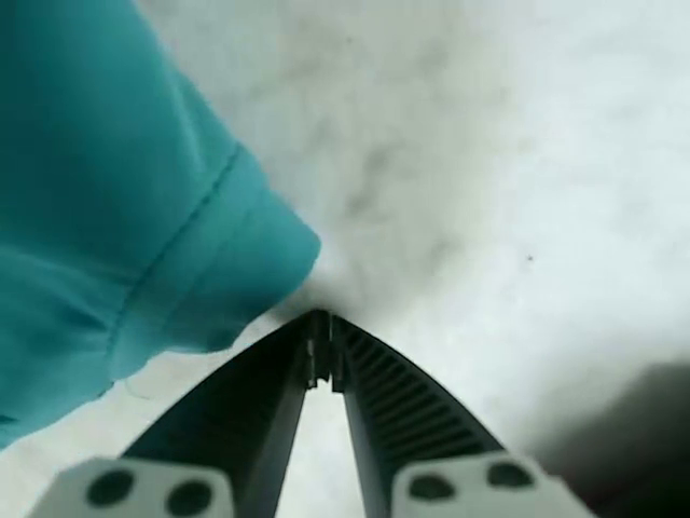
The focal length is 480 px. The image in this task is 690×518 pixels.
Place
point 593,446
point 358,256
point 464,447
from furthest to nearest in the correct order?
point 593,446
point 358,256
point 464,447

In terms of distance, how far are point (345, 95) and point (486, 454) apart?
7.1 centimetres

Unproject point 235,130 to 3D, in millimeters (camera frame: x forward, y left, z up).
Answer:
(98, 24, 26)

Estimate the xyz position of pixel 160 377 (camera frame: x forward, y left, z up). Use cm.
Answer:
(12.5, 5.0, -3.0)

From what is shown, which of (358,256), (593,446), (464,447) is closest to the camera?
(464,447)

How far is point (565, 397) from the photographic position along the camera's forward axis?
0.12 metres

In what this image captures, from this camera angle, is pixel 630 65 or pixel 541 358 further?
pixel 541 358

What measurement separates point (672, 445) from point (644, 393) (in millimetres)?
20

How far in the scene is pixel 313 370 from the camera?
11.9 cm

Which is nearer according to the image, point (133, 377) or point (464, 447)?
point (464, 447)

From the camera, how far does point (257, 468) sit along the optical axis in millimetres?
82

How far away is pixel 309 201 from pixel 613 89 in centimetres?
6.3

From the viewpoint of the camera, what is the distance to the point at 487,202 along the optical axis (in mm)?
103

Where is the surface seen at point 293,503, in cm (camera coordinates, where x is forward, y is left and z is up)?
(14.4, 1.8, -7.2)

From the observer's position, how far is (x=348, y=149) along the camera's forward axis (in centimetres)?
9.9

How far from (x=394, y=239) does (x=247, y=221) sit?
3.2cm

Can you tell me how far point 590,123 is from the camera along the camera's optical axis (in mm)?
96

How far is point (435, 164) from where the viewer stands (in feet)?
0.33

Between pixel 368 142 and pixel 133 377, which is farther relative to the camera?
pixel 133 377

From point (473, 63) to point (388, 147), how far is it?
2.2 cm

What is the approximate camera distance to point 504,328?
11.7cm

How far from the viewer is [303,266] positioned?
11.0cm

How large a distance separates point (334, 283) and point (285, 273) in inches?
0.46
